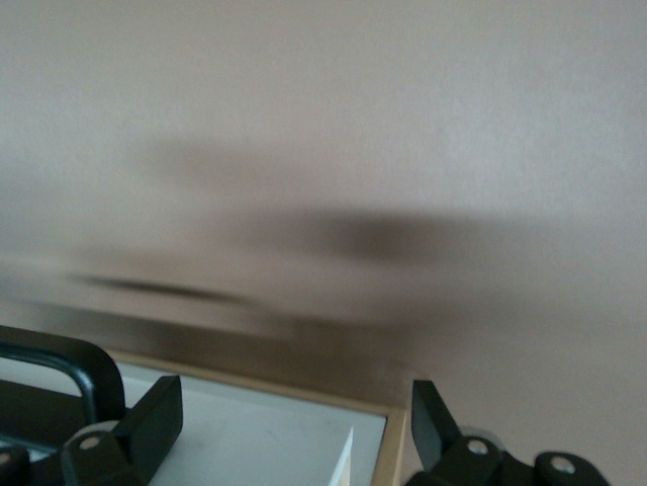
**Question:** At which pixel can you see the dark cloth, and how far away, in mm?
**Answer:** not in the image

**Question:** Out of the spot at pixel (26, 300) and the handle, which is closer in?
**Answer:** handle

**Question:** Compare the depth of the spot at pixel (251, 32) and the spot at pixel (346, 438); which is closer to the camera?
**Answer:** spot at pixel (346, 438)

